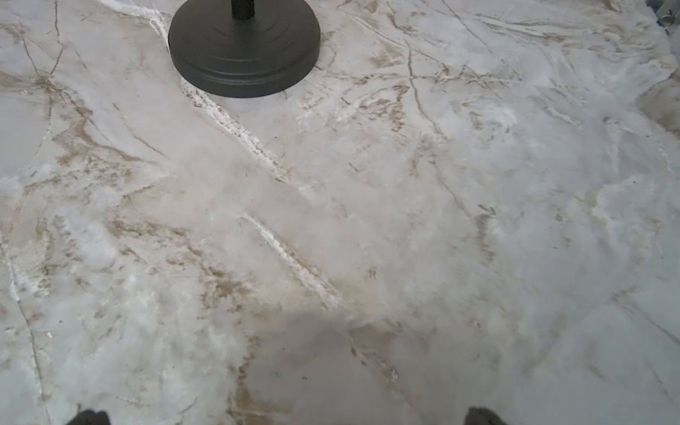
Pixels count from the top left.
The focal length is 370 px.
the depth at the round black stand at pixel <244, 42> (centimetres)? Say it as you would aloud.
twenty-five centimetres

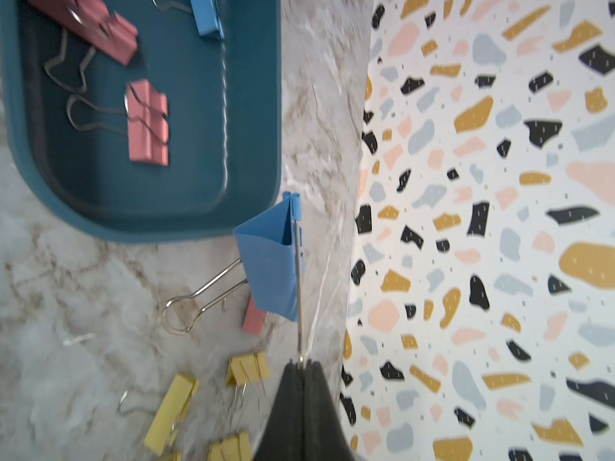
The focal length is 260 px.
the depth at the surface at <303, 74> (centimetres)? Say it as you would aloud.
thirty-six centimetres

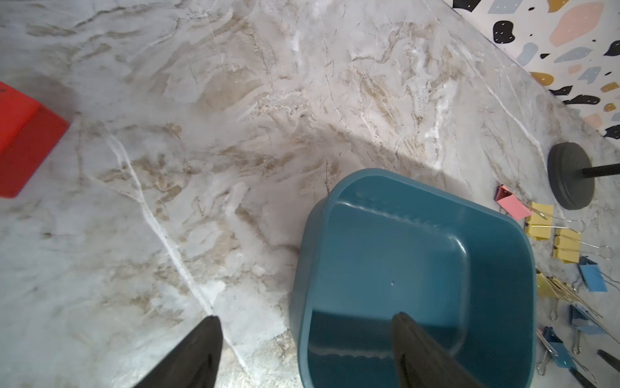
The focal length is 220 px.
the depth at the marble table at pixel <167, 100> (centimetres)? Say it as you would aloud.
eighteen centimetres

